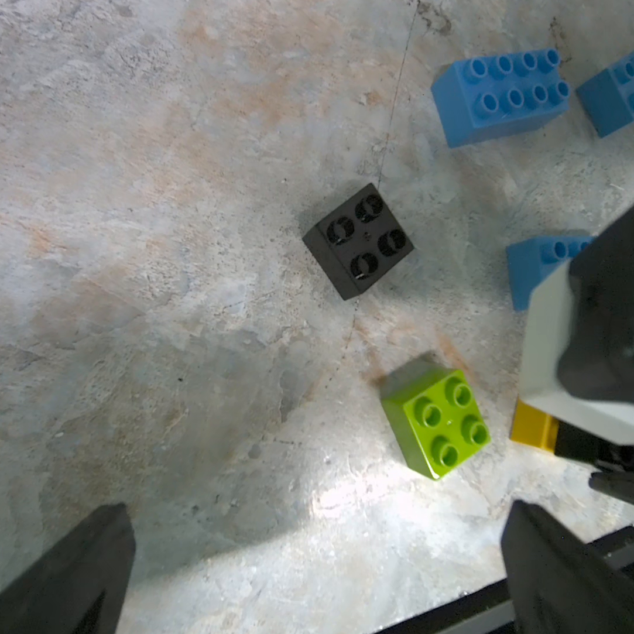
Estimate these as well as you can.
With pixel x growing to the right, is the gripper's x-coordinate larger or smaller than the lego at (x=500, y=96)'s in the camera image?
smaller
When the glossy lime brick at (x=434, y=415) is dragged toward the photo's centre, which side of it leads, right or left?
left
